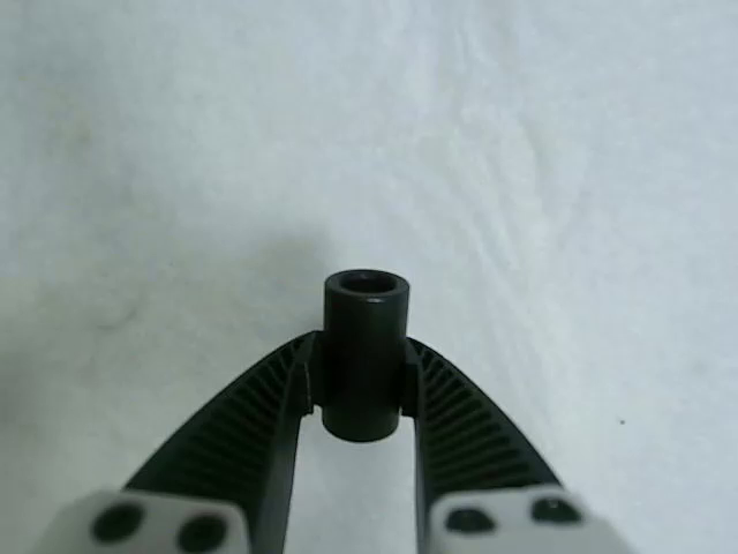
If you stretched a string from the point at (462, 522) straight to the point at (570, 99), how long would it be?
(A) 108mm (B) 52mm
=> A
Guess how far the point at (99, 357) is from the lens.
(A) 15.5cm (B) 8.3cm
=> A
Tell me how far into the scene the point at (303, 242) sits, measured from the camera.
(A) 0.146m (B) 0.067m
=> A
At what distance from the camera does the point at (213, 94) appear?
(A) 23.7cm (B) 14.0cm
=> B
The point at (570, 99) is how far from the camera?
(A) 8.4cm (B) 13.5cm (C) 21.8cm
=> B
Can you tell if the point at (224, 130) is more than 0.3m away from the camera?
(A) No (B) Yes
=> A
